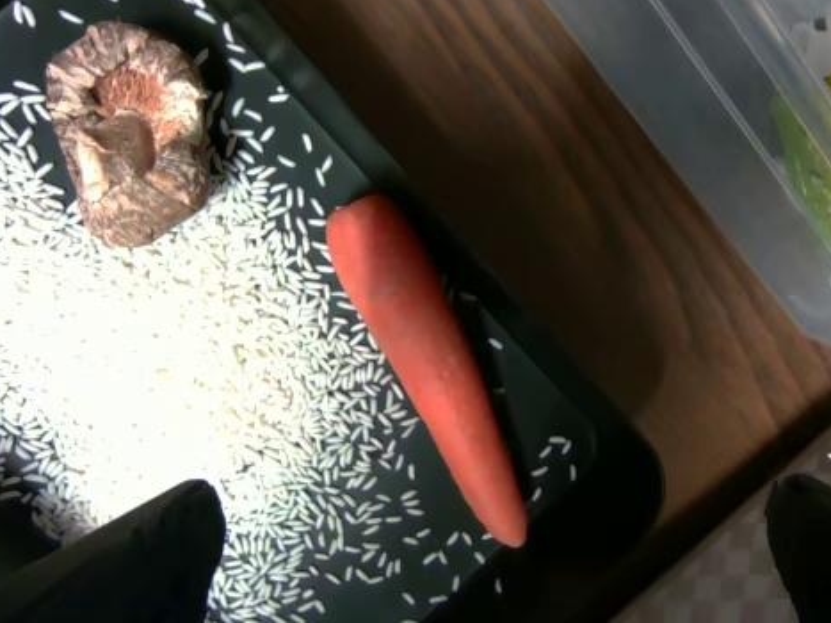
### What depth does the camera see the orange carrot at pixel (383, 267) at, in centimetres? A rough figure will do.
About 18 cm from the camera.

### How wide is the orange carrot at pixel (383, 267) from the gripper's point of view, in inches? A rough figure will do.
Somewhere near 1 in.

